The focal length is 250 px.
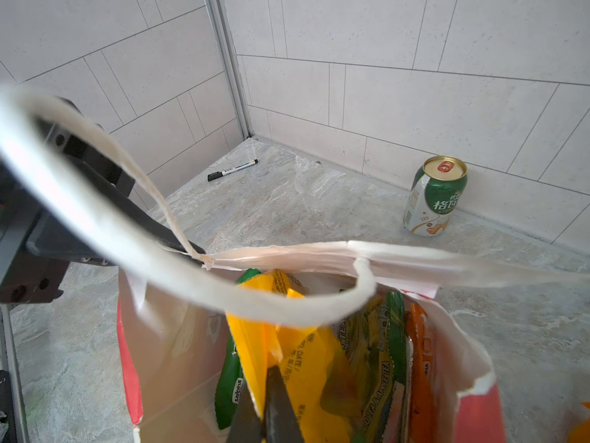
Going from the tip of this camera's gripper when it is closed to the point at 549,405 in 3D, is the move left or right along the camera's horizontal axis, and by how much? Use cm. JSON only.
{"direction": "right", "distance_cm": 28.9}

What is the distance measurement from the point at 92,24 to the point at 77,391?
625 mm

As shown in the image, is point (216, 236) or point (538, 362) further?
point (216, 236)

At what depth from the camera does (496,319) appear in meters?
0.36

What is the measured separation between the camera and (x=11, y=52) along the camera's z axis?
38.9cm

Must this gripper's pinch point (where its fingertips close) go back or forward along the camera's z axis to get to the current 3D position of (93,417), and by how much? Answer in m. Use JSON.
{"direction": "forward", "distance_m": 0.217}

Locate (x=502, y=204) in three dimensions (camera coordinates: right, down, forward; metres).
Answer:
(0.339, -0.024, 0.464)

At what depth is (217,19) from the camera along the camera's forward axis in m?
0.62

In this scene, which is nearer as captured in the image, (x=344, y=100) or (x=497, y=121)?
(x=497, y=121)

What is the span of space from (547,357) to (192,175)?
2.613 ft

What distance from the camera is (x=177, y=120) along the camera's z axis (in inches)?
25.53

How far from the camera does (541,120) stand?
38.1cm

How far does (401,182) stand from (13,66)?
75.7 centimetres

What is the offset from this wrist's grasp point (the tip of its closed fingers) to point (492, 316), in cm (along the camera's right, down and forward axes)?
(27.5, 6.4, 27.4)

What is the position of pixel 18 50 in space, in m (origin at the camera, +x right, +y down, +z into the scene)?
(-0.487, -0.285, 0.395)

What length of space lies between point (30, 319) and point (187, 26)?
69.2 cm

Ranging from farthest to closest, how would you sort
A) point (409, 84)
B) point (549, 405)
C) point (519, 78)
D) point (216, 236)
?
point (216, 236) → point (409, 84) → point (519, 78) → point (549, 405)

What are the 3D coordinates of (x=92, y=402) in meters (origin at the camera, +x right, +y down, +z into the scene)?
(-0.305, 0.254, 0.319)

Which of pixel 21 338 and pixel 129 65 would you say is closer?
pixel 21 338

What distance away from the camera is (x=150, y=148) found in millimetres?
621

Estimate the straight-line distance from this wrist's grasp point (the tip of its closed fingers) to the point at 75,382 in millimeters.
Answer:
460

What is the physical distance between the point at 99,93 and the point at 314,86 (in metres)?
0.47

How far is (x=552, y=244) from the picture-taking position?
44.7 centimetres

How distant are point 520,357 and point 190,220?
1.938 feet

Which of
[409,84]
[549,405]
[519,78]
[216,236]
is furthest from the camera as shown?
[216,236]

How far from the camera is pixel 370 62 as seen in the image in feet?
1.55

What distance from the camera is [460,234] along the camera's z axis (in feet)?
1.50
